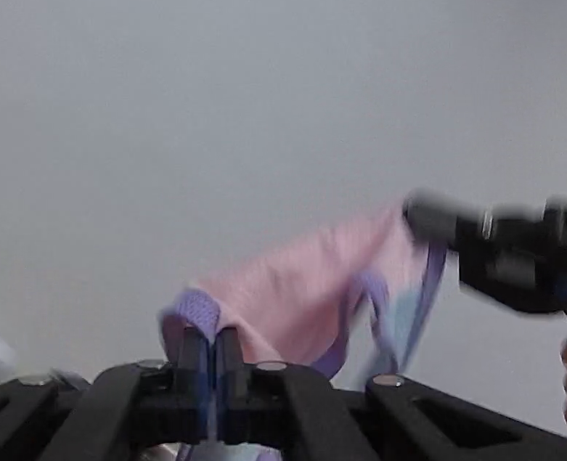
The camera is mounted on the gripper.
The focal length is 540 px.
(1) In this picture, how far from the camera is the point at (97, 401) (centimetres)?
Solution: about 8.7 centimetres
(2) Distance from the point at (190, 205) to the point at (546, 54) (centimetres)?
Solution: about 159.3 centimetres
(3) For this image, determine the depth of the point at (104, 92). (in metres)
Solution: about 0.690 metres
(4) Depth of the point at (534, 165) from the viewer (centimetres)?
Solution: about 166.8 centimetres
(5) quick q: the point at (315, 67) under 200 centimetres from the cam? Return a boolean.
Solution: true
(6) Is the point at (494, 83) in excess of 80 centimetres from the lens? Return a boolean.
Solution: true
